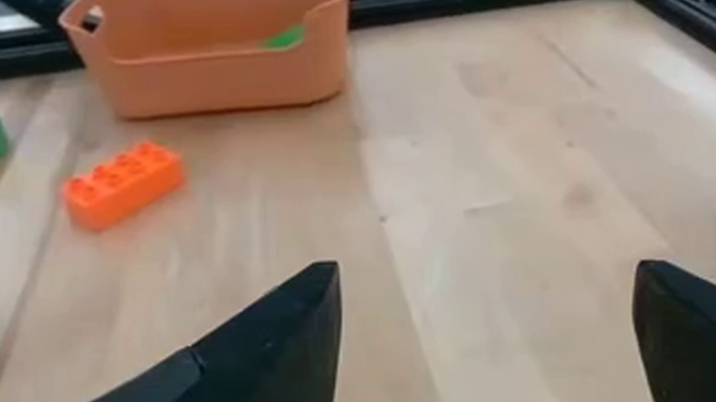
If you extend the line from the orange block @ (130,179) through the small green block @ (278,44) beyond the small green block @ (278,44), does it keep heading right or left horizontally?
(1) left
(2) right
(2) right
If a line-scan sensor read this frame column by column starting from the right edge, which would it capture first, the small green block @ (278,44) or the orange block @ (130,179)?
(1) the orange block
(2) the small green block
(2) the small green block
